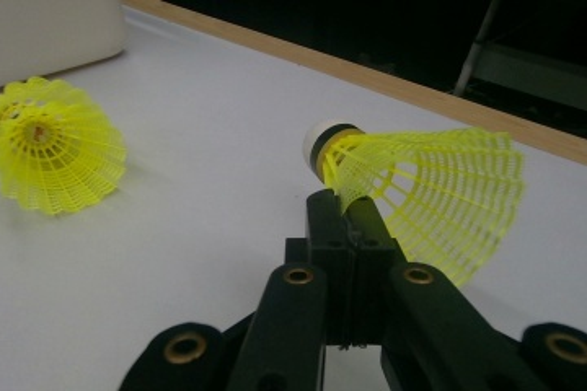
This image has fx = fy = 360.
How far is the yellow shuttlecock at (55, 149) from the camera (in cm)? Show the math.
Actual size ~ 7.7 cm
Opposite edges: (41, 79), (67, 210)
Size in pixels = sqrt((67 - 41)**2 + (210 - 79)**2) = 134 px
Distance = focal length * actual size / size in pixels = 360 * 7.7 / 134 = 20.7 cm
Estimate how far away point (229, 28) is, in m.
0.498
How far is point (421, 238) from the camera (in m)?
0.152
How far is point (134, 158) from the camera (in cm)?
25.0
